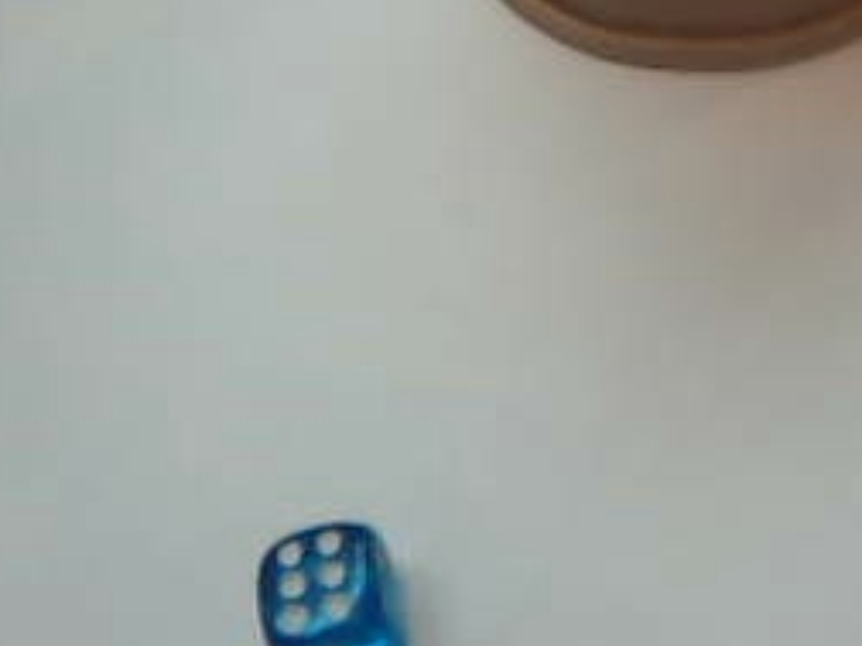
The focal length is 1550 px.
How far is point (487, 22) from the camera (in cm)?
20.0
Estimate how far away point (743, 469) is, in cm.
15.6
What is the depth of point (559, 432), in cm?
16.3
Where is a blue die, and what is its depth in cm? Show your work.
Location: (333, 599)
Opposite edges: (260, 620), (397, 592)
Span in the image = sqrt((397 - 260)^2 + (620 - 592)^2) = 140 px
True span: about 1.3 cm
Depth = focal length * true span / span in the image = 1550 * 1.3 / 140 = 14.4 cm
